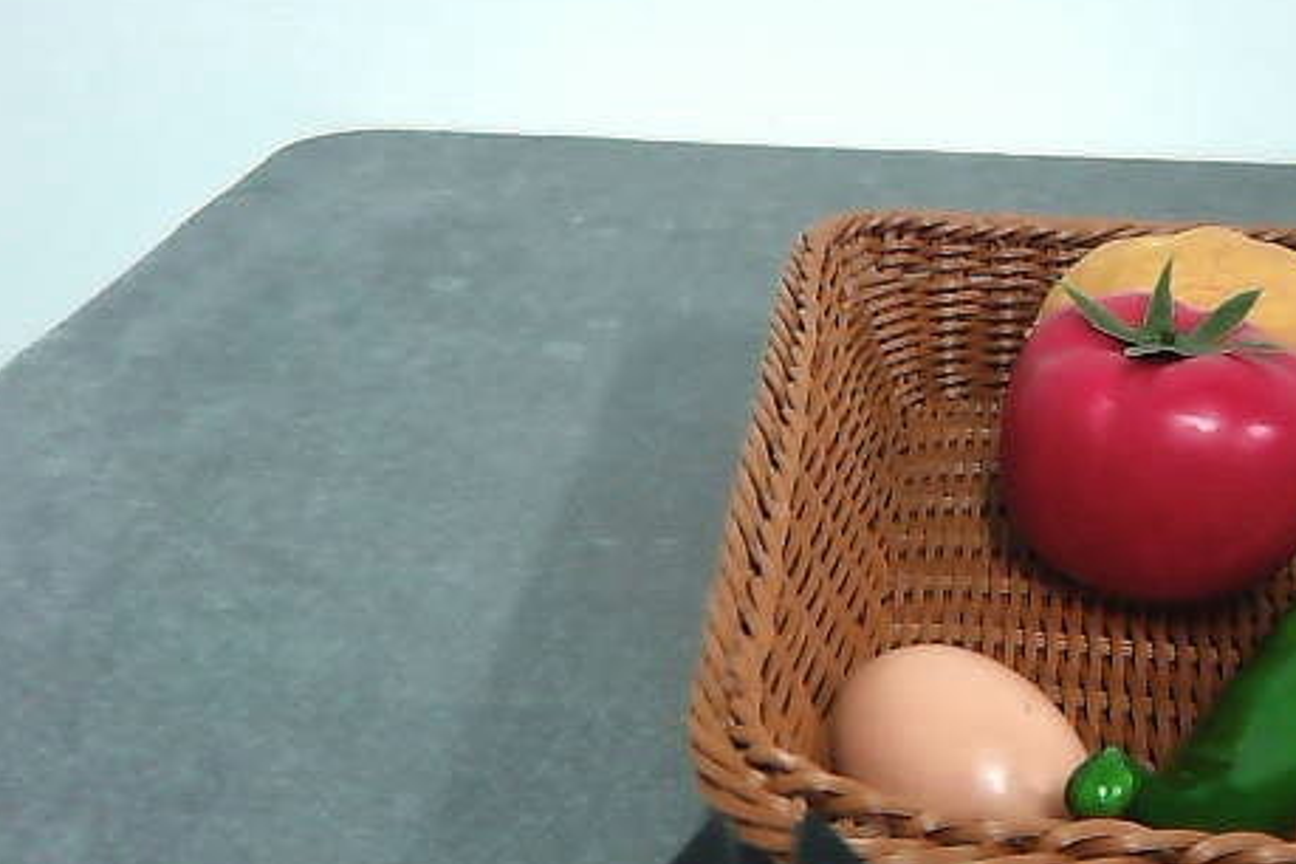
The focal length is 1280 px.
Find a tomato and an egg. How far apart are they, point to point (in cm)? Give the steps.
Tomato: at (1170, 475), depth ~ 29.7 cm
Egg: at (936, 727), depth ~ 24.2 cm
Difference across the image ~ 8.0 cm
Depth difference = 29.7 - 24.2 = 5.5 cm
Distance = sqrt(difference across the image**2 + depth difference**2) = sqrt(8.0**2 + 5.5**2) = 9.7 cm
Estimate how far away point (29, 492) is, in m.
0.39
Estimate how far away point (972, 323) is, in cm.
43.2
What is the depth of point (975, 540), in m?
0.37
